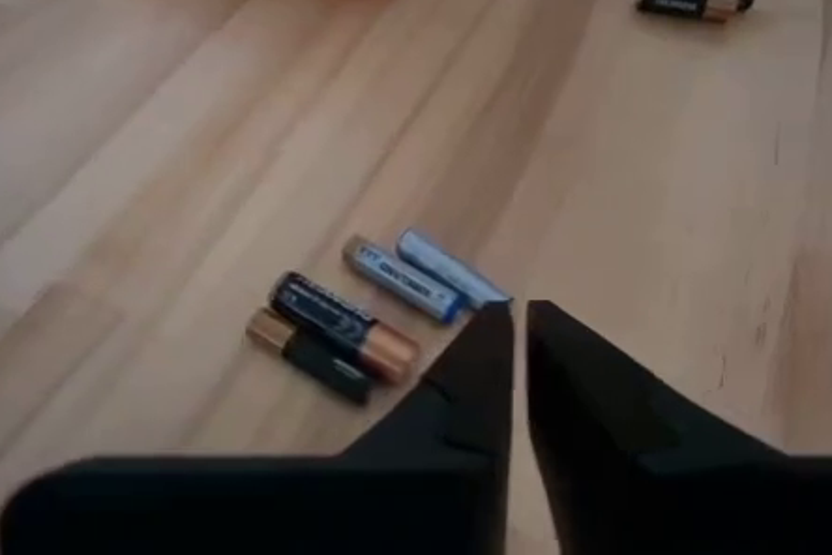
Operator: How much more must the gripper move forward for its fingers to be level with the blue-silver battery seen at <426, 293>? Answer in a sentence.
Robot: Projected onto the approach axis, the distance from the fingertips to the blue-silver battery seen at <426, 293> comes to 8.1 cm.
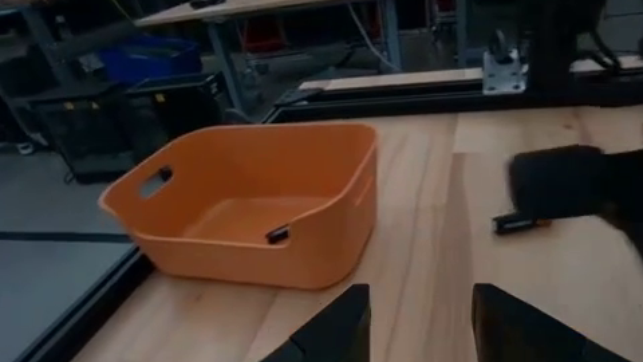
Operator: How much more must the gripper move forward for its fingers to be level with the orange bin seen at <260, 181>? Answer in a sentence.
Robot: Projected onto the approach axis, the distance from the fingertips to the orange bin seen at <260, 181> comes to 32.6 cm.
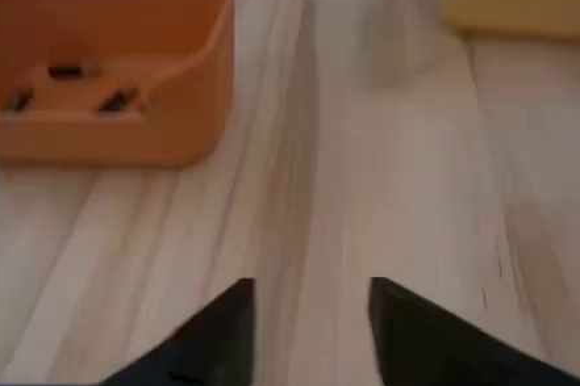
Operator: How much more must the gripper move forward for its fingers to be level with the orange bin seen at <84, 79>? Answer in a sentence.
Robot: Projected onto the approach axis, the distance from the fingertips to the orange bin seen at <84, 79> comes to 27.6 cm.
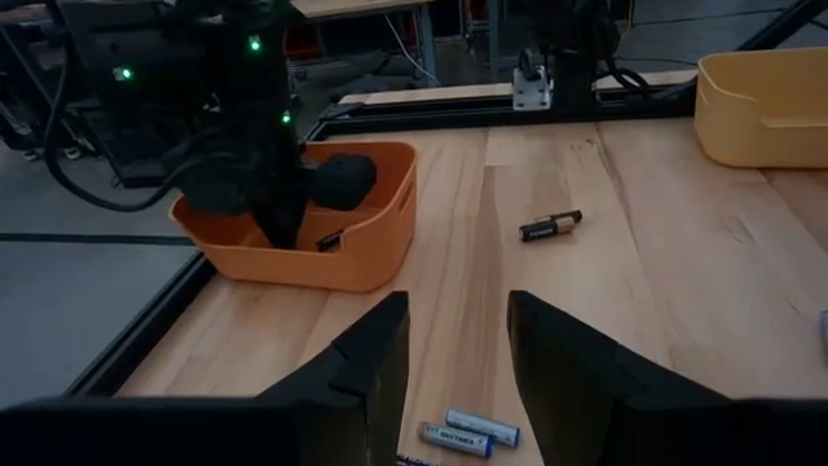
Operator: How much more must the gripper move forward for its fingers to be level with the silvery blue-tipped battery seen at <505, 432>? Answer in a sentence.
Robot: Projected onto the approach axis, the distance from the fingertips to the silvery blue-tipped battery seen at <505, 432> comes to 8.8 cm.
